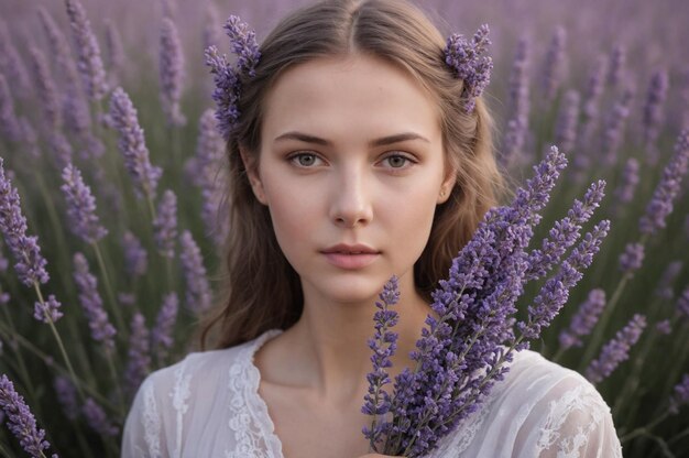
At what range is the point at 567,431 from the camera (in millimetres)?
1540

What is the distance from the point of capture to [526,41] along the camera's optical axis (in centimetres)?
277

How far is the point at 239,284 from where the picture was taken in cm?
221

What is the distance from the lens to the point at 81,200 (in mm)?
2119

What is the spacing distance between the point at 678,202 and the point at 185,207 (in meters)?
1.88

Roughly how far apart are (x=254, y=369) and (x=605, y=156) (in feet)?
5.39

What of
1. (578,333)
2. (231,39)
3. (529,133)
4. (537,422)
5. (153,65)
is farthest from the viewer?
(153,65)

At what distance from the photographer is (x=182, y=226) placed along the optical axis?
123 inches

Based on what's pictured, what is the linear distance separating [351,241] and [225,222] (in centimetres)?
105

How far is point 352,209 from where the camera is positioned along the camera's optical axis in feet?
5.08

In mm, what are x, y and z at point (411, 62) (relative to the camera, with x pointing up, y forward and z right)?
(327, 1699, 131)

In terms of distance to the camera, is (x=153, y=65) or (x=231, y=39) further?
(x=153, y=65)

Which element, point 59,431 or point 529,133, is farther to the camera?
point 529,133

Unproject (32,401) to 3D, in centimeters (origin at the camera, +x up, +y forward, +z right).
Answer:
(-49, 246, -89)

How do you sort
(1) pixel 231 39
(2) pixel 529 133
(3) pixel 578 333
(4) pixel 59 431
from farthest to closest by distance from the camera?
(2) pixel 529 133 > (4) pixel 59 431 > (3) pixel 578 333 > (1) pixel 231 39

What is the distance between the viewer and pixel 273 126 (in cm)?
176

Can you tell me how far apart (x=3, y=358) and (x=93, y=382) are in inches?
11.3

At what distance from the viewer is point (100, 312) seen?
220cm

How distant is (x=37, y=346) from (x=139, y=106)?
1.48 m

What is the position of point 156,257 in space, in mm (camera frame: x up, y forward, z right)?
(-96, 2979, -645)

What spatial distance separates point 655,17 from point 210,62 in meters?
3.93

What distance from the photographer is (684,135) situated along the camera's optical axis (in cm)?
213

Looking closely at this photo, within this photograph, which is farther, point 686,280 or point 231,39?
point 686,280
